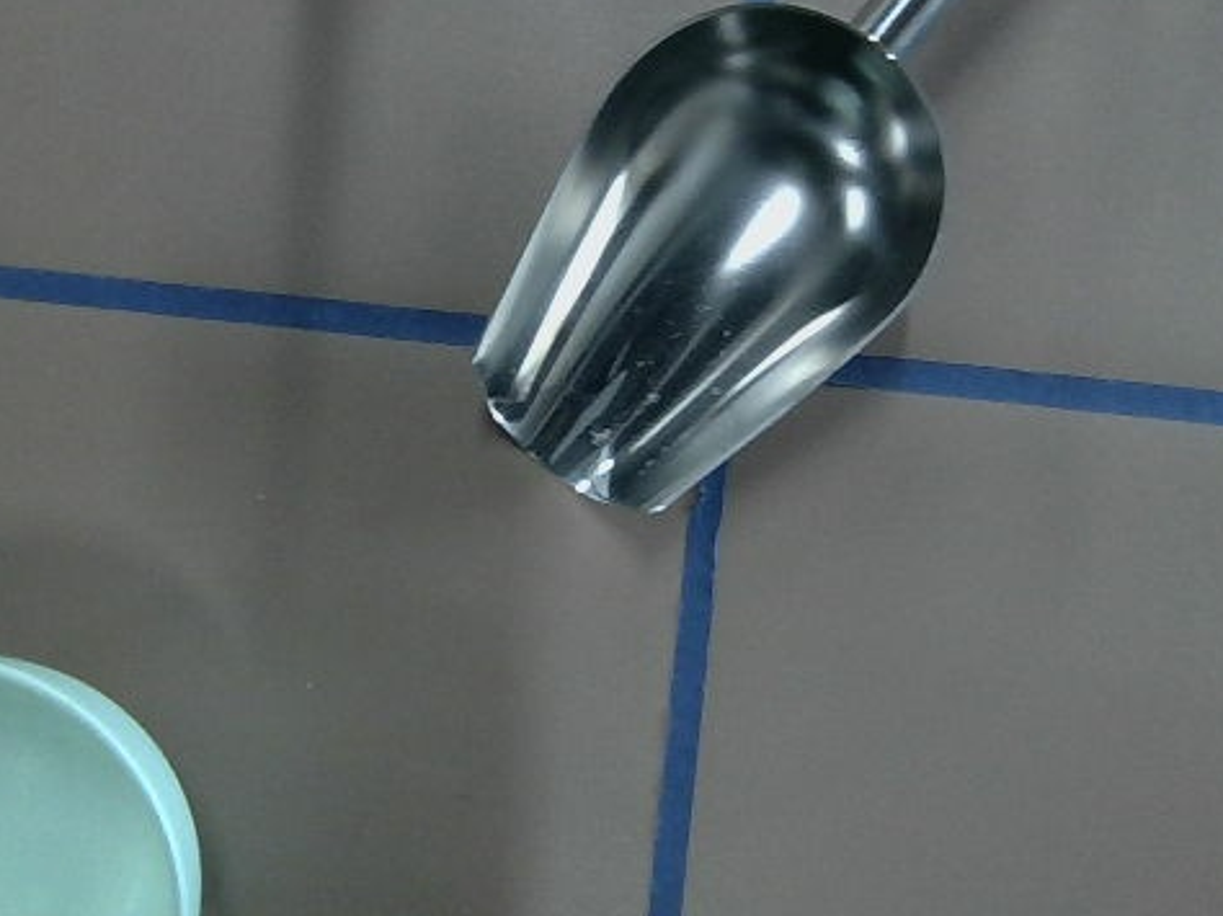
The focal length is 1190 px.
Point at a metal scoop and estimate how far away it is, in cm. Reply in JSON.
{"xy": [736, 228], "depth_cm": 33.1}
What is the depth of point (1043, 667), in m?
0.347
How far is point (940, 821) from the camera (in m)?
0.347
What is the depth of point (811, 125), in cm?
32.4
